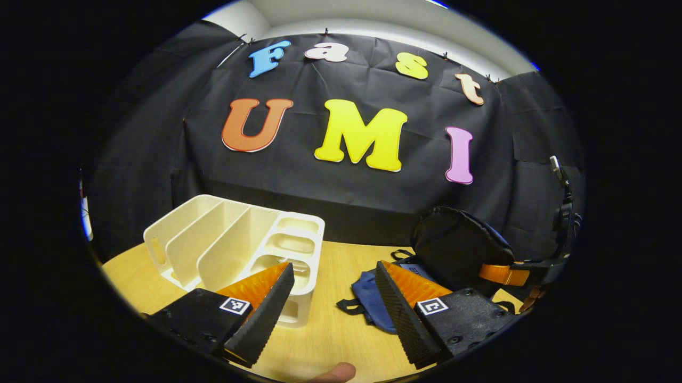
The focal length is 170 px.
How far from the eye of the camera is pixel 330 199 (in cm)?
65.0

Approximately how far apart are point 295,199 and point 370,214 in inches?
11.92

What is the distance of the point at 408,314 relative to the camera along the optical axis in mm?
62

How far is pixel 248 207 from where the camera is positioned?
364 millimetres

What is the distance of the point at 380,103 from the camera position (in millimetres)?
619

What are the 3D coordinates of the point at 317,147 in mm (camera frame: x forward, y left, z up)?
(628, 82, 204)

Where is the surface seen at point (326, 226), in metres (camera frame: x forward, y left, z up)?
(0.666, 0.051, -0.144)

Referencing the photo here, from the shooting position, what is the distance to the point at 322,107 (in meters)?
0.60

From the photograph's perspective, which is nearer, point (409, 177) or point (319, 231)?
point (319, 231)

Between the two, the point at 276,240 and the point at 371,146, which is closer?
the point at 276,240

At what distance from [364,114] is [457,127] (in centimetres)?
45.3

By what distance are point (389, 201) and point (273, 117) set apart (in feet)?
2.04

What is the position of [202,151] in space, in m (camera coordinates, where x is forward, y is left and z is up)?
(0.554, 0.603, 0.214)

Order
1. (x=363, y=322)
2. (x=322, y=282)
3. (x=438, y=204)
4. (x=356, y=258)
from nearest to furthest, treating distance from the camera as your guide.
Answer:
(x=363, y=322) < (x=322, y=282) < (x=356, y=258) < (x=438, y=204)

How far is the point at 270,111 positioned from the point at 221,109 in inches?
10.28

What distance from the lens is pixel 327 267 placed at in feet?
1.47

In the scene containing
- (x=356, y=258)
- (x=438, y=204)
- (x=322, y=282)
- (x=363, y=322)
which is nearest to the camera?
(x=363, y=322)

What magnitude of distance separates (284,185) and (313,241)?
0.39m

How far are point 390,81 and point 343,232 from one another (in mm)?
815

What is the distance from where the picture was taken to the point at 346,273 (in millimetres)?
434

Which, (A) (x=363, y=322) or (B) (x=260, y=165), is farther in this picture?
(B) (x=260, y=165)

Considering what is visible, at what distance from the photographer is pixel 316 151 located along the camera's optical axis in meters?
0.62

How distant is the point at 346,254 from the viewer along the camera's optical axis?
22.15 inches
